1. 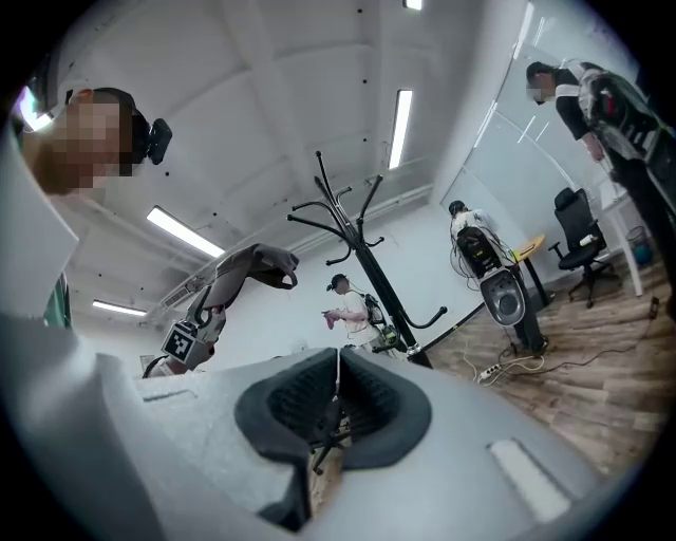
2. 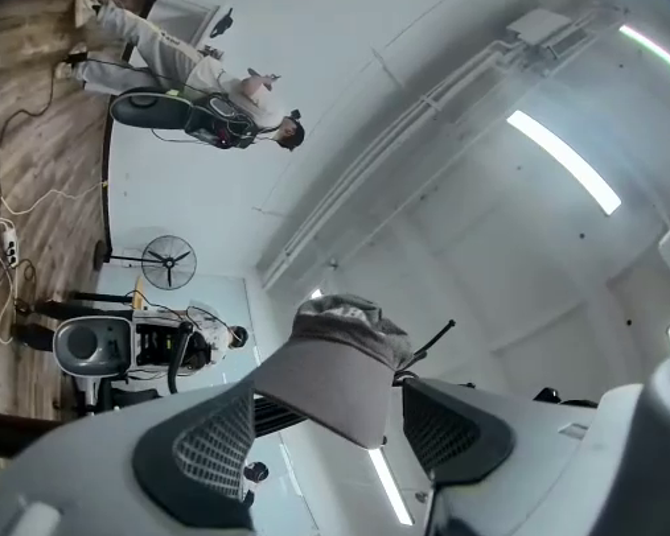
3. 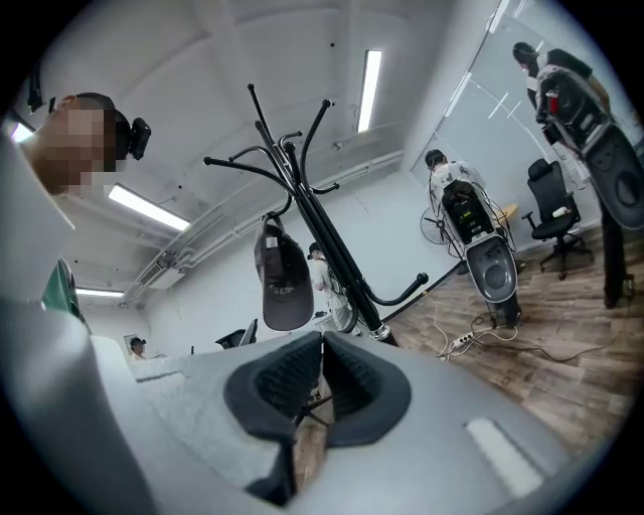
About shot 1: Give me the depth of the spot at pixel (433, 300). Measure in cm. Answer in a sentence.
The camera is separated from the spot at pixel (433, 300) by 278 centimeters.
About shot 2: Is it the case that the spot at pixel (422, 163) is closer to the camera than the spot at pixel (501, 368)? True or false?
False.
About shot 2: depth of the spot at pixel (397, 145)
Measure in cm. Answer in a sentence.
The estimated depth of the spot at pixel (397, 145) from the camera is 217 centimeters.
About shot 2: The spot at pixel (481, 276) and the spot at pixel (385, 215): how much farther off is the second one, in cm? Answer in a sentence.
Relative to the spot at pixel (481, 276), the spot at pixel (385, 215) is further back by 74 centimeters.
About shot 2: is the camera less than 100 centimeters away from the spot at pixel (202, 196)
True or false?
False.
